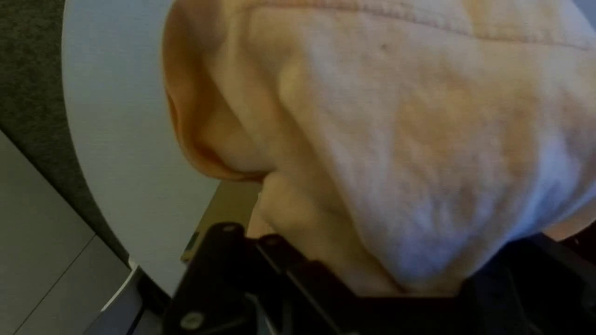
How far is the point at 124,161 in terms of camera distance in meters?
0.641

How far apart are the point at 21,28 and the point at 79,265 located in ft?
3.653

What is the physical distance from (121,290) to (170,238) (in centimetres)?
29.9

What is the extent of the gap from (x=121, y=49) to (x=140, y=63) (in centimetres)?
3.2

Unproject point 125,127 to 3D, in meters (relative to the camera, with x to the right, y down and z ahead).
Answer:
(-0.303, -0.072, 0.592)

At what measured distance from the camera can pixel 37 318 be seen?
58.80 inches

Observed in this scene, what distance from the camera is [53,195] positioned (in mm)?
1715

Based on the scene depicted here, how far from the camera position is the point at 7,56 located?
1.359 metres

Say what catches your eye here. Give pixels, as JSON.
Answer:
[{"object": "cloth", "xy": [396, 139]}]

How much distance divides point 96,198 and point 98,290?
1.358m

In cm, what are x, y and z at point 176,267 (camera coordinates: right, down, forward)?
(-30.1, 23.9, 83.0)

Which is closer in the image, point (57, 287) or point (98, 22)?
point (98, 22)

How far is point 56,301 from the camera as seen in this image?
5.199 ft

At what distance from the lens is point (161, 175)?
64.9 centimetres

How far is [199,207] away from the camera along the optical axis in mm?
685

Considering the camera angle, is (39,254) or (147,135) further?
(39,254)

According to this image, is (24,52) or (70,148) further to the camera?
(70,148)

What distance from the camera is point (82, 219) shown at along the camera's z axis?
184.0cm
